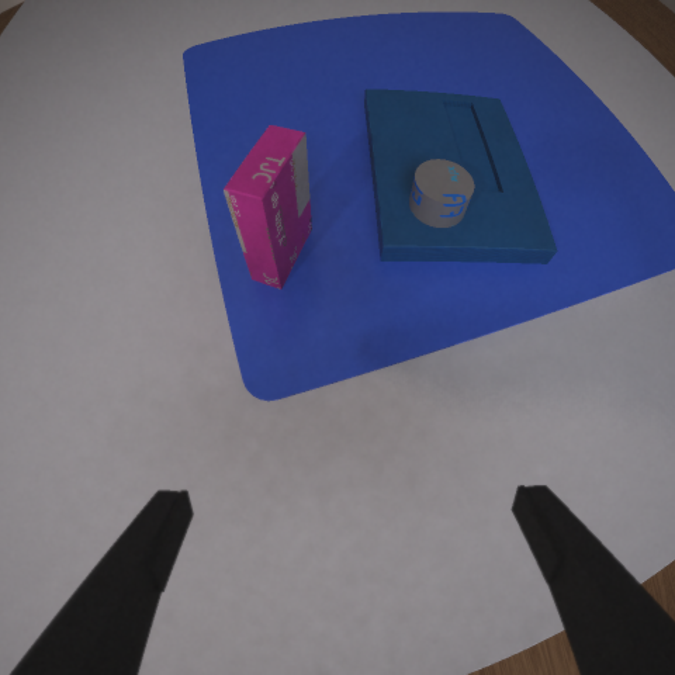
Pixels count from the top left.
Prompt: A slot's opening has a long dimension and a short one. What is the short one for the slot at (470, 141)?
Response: Approx. 2.8 cm.

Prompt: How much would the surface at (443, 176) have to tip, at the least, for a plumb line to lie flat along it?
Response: Approx. 90 deg.

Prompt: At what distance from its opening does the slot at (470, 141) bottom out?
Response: Approx. 0.6 cm.

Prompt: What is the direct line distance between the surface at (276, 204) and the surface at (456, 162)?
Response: Approx. 16.2 cm.

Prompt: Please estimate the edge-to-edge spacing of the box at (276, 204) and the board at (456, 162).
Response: Approx. 4.6 cm.

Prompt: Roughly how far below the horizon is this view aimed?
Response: Approx. 68 deg.

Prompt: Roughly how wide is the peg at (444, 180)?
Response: Approx. 4.0 cm.

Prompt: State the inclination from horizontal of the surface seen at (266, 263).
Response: Approx. 90 deg.

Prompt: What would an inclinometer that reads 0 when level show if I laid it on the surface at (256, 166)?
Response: Approx. 0 deg.

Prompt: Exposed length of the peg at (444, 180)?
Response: Approx. 2.6 cm.

